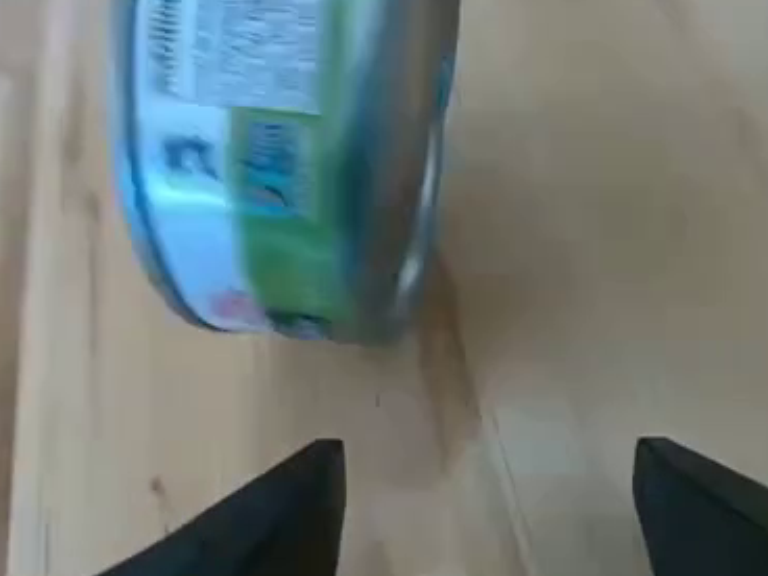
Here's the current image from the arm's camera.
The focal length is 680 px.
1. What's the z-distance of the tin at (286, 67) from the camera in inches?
3.2 inches
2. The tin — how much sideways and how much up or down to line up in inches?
Left: 1.1 inches and up: 2.4 inches
